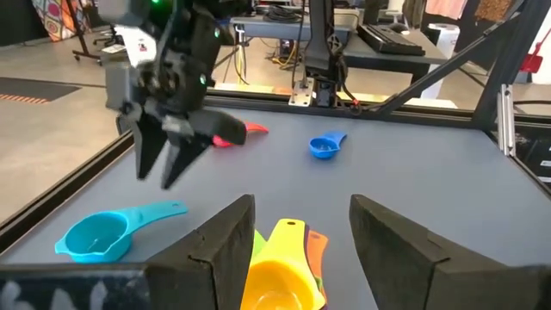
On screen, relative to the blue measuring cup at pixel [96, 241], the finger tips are higher.
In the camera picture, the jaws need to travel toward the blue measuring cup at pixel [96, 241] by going down.
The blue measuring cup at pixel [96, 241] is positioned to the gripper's left.
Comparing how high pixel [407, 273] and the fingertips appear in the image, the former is lower.
